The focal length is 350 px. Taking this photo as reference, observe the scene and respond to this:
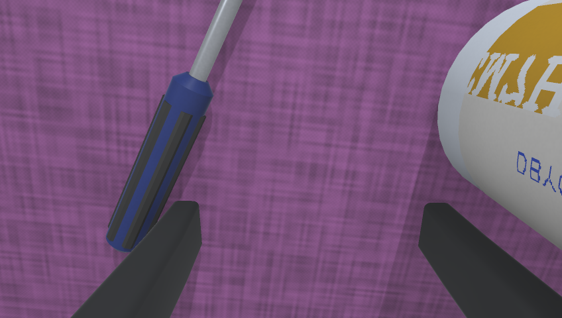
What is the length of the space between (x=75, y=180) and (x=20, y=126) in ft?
0.083

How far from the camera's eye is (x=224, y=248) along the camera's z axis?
0.136 meters

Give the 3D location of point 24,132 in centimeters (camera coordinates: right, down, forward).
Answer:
(-8.9, -0.9, 12.1)

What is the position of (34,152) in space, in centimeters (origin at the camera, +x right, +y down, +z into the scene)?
(-8.7, -0.2, 12.3)

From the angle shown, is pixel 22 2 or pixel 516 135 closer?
pixel 516 135

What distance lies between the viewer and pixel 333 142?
122mm

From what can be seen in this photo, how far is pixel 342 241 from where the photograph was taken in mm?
135

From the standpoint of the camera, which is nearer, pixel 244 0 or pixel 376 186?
pixel 244 0

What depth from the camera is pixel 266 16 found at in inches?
4.29

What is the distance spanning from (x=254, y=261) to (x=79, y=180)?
0.235 feet

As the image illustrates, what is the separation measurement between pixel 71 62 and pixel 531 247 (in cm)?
18.0

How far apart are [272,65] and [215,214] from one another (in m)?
0.059

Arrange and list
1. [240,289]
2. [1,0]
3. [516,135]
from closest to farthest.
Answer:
[516,135] → [1,0] → [240,289]

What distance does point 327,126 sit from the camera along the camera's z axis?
0.395 feet

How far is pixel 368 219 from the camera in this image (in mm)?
132

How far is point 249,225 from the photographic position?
0.133 meters

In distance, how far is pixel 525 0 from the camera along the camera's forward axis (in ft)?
0.353
